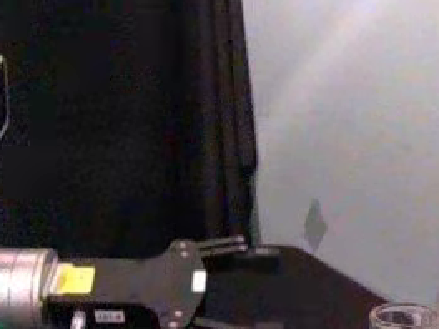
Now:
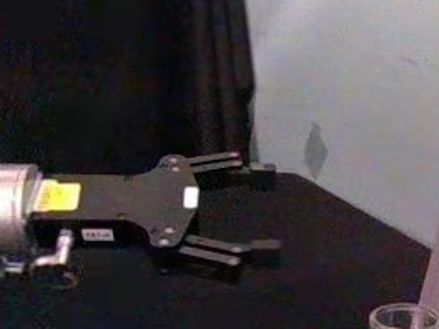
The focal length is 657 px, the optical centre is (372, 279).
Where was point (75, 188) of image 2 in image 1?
[90, 272]
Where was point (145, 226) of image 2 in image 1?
[155, 309]
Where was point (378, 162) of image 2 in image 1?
[375, 238]
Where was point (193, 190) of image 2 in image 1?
[201, 273]
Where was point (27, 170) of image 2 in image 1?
[45, 254]
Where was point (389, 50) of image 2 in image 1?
[387, 135]
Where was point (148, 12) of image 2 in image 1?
[158, 92]
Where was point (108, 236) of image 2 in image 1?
[120, 318]
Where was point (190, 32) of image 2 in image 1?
[197, 111]
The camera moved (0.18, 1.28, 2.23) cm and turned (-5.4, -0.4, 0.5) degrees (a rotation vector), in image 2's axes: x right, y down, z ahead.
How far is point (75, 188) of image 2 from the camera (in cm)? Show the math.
In image 1: (90, 272)
Lens distortion: small
Corrected for the turn = (90, 272) rotated by (5.4, 0.4, -0.5) degrees = (94, 212)
Shift in y = 212 - 188 = 24 px
Pixels from centre = 212 - 279 = -67 px
Depth = (focal length * move down - pixels from centre * move ahead) / shift = (657 * 1.28 - (-67) * 2.23) / 24 = (840.96 - (-149.41)) / 24 = 990.37 / 24 = 41.3 cm
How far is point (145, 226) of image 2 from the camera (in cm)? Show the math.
In image 1: (155, 309)
Lens distortion: small
Corrected for the turn = (155, 309) rotated by (5.4, 0.4, -0.5) degrees = (160, 249)
Shift in y = 249 - 226 = 23 px
Pixels from centre = 249 - 279 = -30 px
Depth = (focal length * move down - pixels from centre * move ahead) / shift = (657 * 1.28 - (-30) * 2.23) / 23 = (840.96 - (-66.9)) / 23 = 907.86 / 23 = 39.5 cm
